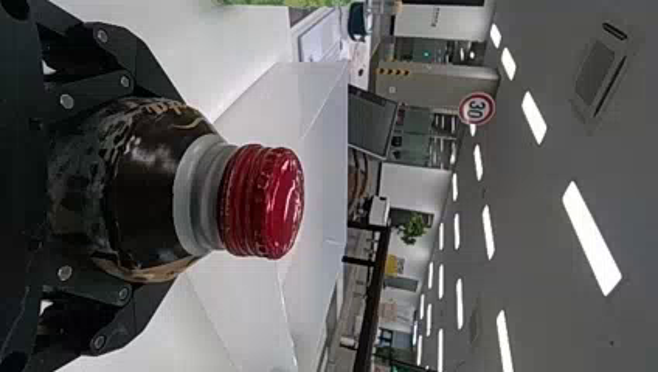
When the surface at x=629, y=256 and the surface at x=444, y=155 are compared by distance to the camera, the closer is the surface at x=629, y=256.
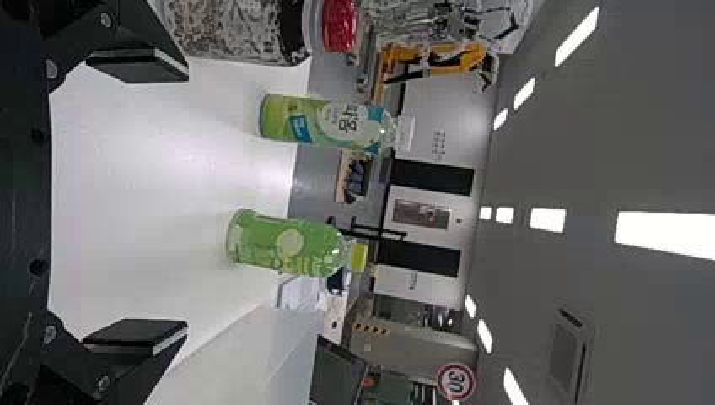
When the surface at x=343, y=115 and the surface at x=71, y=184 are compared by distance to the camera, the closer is the surface at x=71, y=184.
